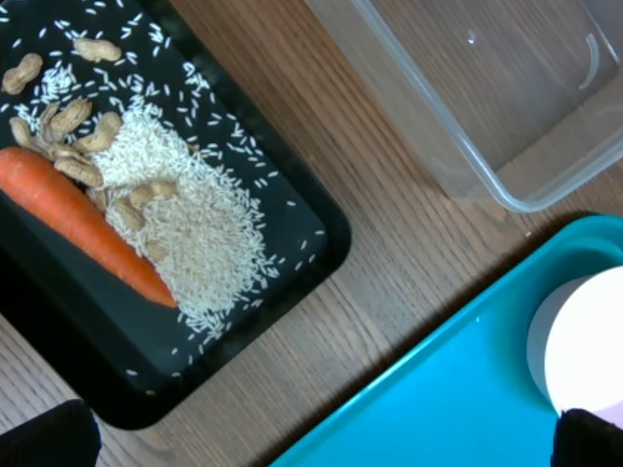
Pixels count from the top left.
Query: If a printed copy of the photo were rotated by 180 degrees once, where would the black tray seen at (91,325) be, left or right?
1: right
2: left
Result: 1: right
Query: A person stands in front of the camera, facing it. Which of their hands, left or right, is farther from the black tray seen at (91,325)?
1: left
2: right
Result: 1: left
